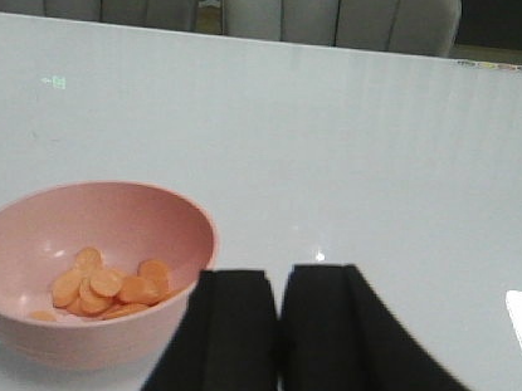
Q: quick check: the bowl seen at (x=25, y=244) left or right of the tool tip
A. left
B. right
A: A
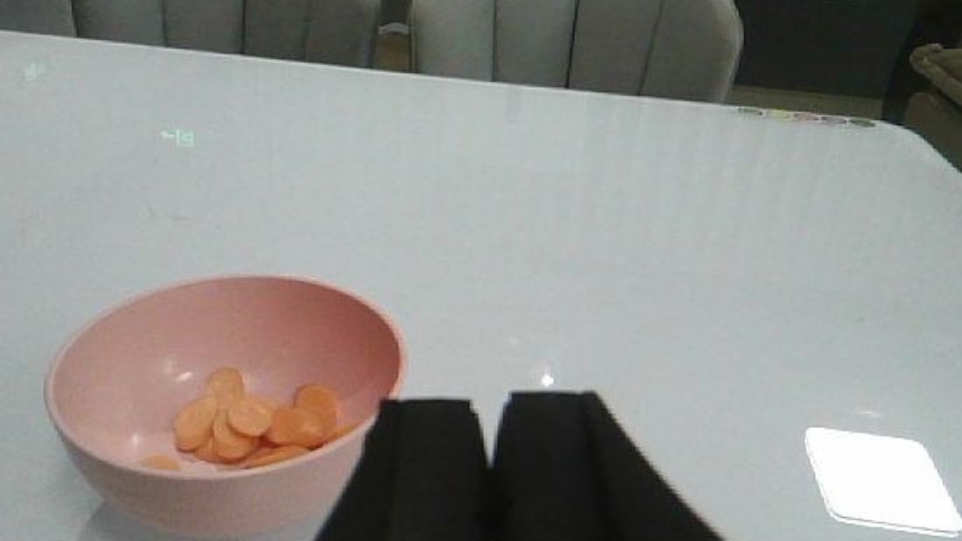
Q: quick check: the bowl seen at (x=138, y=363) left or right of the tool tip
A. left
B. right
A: A
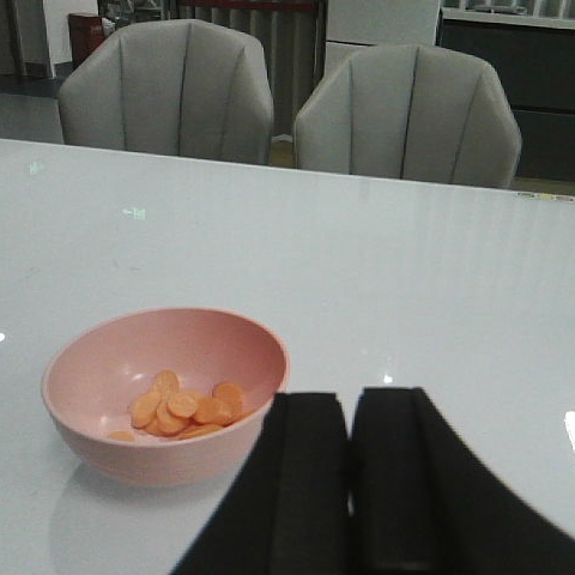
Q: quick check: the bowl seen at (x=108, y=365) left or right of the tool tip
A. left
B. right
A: A
